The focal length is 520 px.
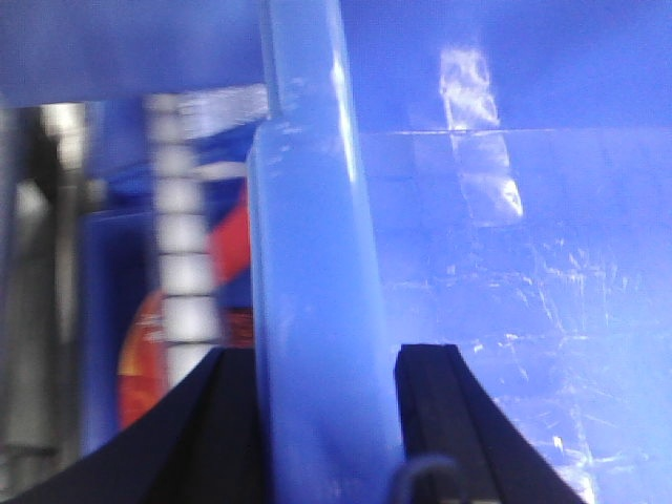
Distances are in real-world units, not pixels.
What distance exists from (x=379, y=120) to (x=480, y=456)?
252 mm

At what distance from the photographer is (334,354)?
0.287 feet

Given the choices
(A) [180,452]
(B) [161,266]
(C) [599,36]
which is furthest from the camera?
(B) [161,266]

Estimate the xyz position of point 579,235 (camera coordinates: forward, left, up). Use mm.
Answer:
(292, -142, -4)

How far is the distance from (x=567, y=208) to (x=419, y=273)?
0.10 metres

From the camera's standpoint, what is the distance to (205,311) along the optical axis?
363 millimetres

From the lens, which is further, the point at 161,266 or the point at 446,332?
the point at 161,266

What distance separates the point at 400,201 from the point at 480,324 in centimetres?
8.0

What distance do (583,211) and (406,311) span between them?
119 millimetres

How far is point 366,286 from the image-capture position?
9.3cm

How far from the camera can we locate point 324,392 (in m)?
0.09

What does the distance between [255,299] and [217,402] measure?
0.02 m

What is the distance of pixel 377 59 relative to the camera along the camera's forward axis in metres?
0.26

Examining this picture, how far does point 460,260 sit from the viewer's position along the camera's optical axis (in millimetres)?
265

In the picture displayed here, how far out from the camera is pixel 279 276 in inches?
3.67

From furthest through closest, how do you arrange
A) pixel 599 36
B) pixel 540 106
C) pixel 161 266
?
1. pixel 161 266
2. pixel 540 106
3. pixel 599 36

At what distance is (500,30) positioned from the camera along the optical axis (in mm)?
248

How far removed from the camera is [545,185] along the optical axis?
1.012 ft

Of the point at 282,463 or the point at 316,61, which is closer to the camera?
the point at 282,463

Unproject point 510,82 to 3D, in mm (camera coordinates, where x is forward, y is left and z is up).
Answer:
(296, -106, 83)

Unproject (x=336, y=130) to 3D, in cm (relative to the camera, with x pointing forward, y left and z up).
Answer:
(10.8, -0.3, 2.0)

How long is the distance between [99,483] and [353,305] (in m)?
0.05

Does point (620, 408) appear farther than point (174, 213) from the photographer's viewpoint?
No
